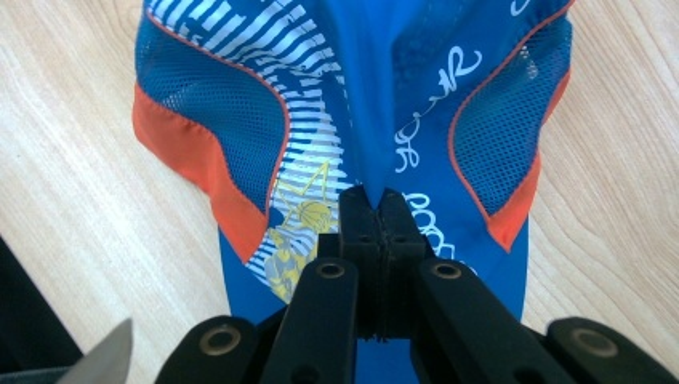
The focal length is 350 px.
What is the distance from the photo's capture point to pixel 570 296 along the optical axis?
7.30 inches

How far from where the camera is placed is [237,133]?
0.15m

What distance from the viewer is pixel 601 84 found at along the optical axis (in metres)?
0.18

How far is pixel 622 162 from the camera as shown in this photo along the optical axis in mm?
185

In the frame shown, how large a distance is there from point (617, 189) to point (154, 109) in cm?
23.5

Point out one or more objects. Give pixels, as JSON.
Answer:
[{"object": "cap", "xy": [361, 79]}]

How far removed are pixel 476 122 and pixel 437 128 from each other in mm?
18

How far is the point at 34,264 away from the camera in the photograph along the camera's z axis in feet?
0.62

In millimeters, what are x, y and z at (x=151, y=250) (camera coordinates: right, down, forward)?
(-101, 32, 187)

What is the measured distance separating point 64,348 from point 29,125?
0.403 feet

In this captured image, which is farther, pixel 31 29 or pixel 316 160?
pixel 31 29

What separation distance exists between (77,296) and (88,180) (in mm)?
64

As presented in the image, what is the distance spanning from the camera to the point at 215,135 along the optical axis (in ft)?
0.51

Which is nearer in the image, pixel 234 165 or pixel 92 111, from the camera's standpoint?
pixel 234 165

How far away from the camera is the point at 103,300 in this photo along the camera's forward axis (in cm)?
18.8

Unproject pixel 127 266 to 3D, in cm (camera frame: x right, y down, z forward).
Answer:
(-11.4, 4.1, 18.7)

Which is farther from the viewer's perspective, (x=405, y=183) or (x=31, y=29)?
(x=31, y=29)

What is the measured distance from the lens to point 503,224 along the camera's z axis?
0.568 feet
